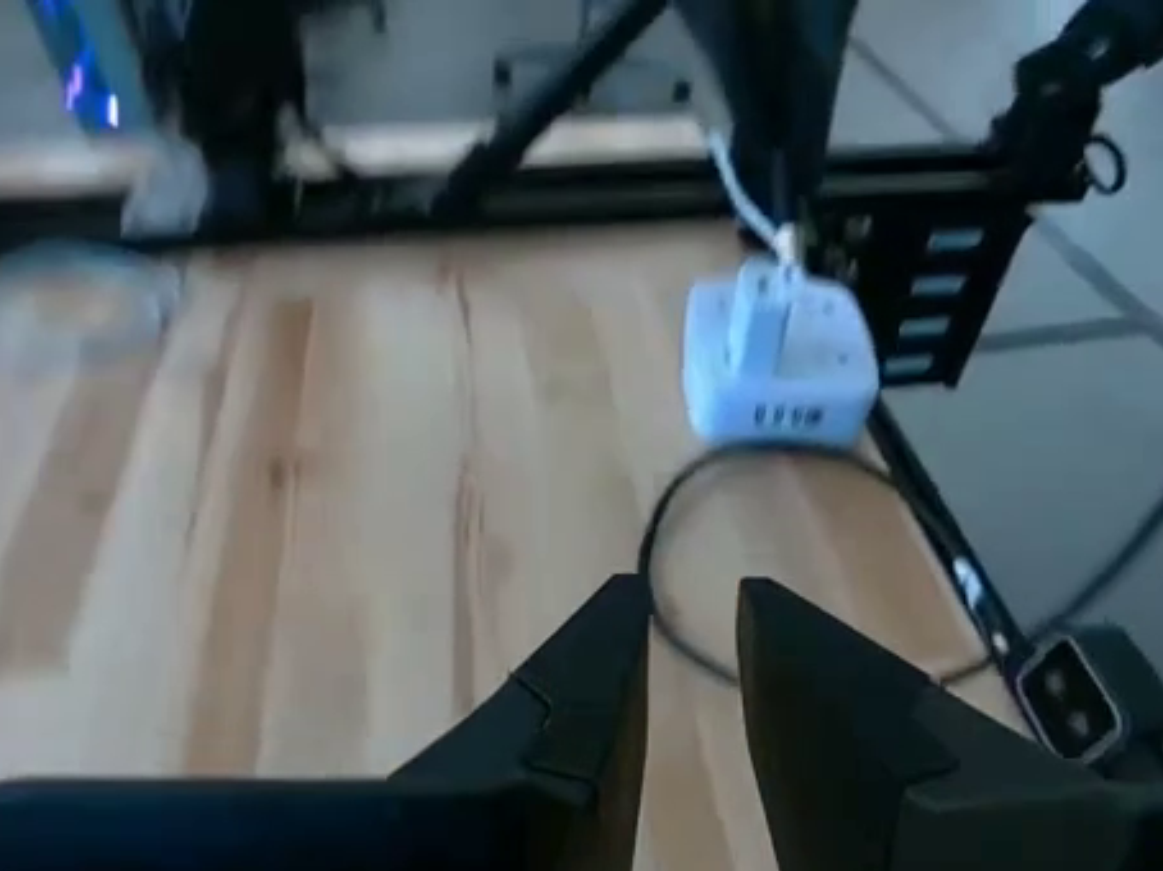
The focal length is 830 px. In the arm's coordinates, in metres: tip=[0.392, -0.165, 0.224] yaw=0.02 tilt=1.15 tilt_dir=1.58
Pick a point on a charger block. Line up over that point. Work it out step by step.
Charger block: pixel (780, 362)
Going straight down, the gripper lands: below the image
Gap right in the image ≈ 0.081 m
Gap up in the image ≈ 0.294 m
Image right, in the arm's axes = (cos(yaw), sin(yaw)) = (cos(0.02), sin(0.02)) = (1.000, 0.020)
Image up, in the arm's axes = (-sin(yaw), cos(yaw)) = (-0.020, 1.000)
Move = gap right * image right + gap up * image up = 0.081 * (1.000, 0.020) + 0.294 * (-0.020, 1.000) = (0.075, 0.296) m
New position = tip + move = (0.392, -0.165) + (0.075, 0.296) = (0.467, 0.131) m
Distance to move = sqrt(0.075^2 + 0.296^2) = 0.305 m
Already lined up (within 0.02 m)? 0.305 >= 0.02, so no
